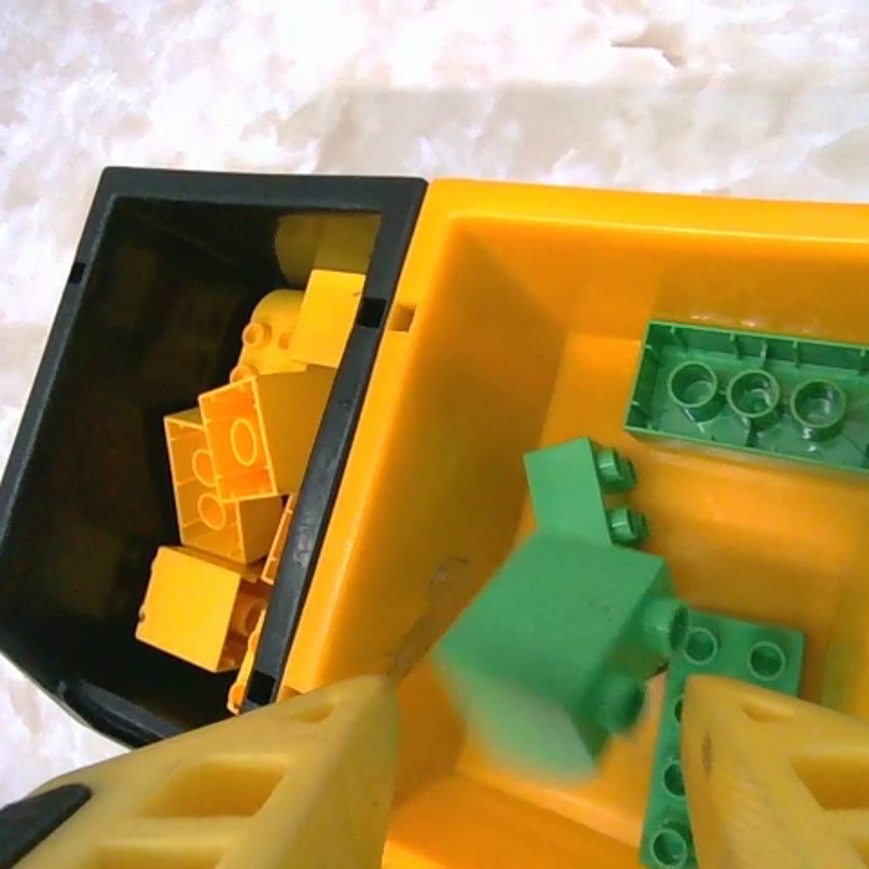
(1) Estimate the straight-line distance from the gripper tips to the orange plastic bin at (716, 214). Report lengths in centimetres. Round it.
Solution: 10
